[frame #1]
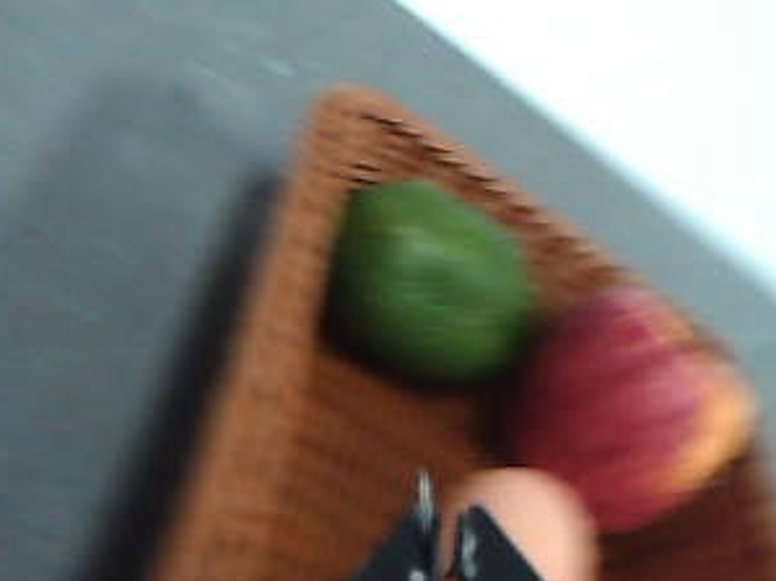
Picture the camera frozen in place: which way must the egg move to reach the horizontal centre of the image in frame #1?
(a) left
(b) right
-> a
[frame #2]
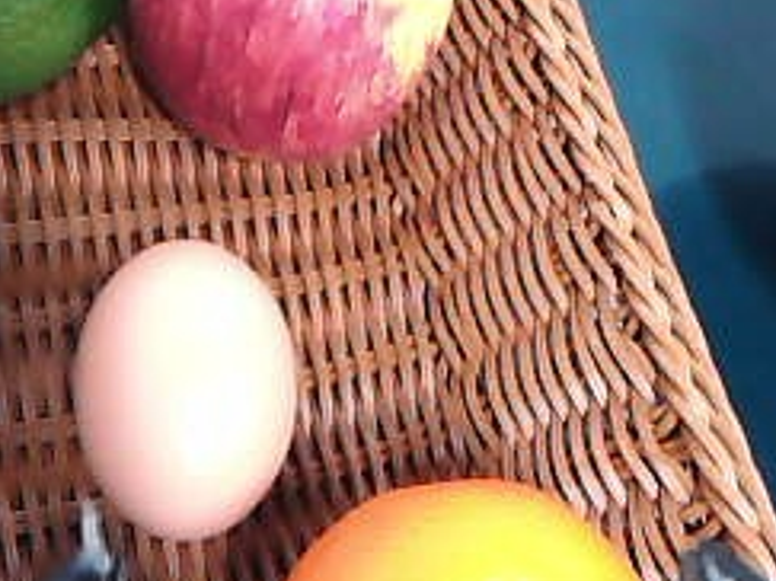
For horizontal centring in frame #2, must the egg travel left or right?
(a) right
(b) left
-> a
